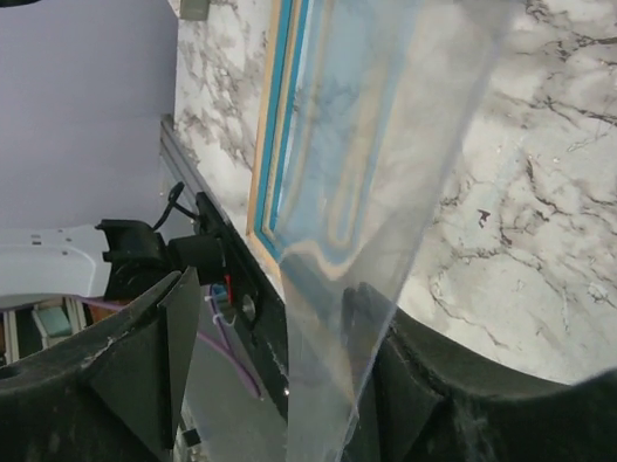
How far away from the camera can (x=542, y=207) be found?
0.686 feet

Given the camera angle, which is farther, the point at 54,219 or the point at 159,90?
the point at 54,219

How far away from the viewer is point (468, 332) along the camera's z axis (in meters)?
0.257

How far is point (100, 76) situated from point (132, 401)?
25.82 inches

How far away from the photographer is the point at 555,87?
196 mm

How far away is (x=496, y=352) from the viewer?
9.56 inches

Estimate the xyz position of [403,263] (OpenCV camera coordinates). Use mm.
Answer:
(59, 20, 289)

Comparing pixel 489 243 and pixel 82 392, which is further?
pixel 489 243

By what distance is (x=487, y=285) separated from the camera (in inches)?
9.50

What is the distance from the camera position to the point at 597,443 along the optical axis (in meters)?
0.038

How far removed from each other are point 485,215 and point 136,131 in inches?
24.43

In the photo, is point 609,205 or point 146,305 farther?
point 609,205

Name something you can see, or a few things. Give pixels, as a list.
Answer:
- clear sheet (378,124)

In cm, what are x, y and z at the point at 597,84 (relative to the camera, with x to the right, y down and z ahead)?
(11.2, -5.7, 18.2)

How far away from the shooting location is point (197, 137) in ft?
1.976

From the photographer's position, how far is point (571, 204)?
0.198m

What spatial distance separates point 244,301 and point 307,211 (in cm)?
18.2

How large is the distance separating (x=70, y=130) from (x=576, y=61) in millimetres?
671
